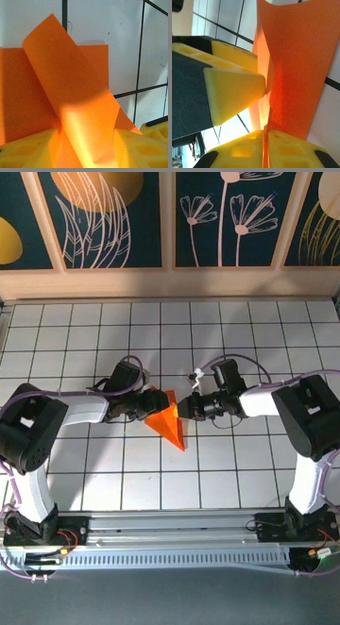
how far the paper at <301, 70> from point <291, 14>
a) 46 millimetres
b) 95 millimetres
a

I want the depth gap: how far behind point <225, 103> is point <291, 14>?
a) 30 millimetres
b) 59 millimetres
a

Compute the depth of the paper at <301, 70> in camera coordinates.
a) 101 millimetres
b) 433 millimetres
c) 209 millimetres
a

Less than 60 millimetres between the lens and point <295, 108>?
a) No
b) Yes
a

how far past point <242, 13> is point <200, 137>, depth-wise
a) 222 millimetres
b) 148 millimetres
a

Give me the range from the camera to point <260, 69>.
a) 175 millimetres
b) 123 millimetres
b

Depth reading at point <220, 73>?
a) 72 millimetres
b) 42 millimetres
a

